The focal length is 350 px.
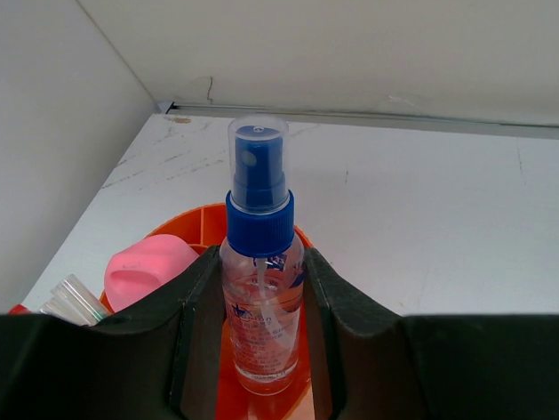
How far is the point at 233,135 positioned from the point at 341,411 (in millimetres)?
72

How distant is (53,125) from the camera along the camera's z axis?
405 mm

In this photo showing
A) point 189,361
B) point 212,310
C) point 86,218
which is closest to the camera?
point 189,361

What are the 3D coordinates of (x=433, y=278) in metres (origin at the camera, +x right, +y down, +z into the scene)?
(0.117, 0.052, 0.262)

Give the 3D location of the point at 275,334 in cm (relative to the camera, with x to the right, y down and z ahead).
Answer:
(-0.2, 4.8, 13.5)

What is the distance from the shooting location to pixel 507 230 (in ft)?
0.88

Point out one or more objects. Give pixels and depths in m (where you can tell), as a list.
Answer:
- pink-capped bottle (149, 269): 0.143 m
- clear blue-capped bottle (259, 290)

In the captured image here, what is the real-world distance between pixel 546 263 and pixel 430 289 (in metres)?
0.08

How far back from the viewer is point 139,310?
80mm

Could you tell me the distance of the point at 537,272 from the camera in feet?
0.80

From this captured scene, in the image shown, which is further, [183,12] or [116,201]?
[116,201]

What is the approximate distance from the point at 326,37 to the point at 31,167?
0.35 m

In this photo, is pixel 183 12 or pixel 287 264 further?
pixel 183 12

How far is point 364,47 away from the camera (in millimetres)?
329

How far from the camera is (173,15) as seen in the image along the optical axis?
0.38m

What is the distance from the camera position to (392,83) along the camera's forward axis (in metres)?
0.35

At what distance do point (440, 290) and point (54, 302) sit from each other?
0.25m

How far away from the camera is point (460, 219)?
0.28 m
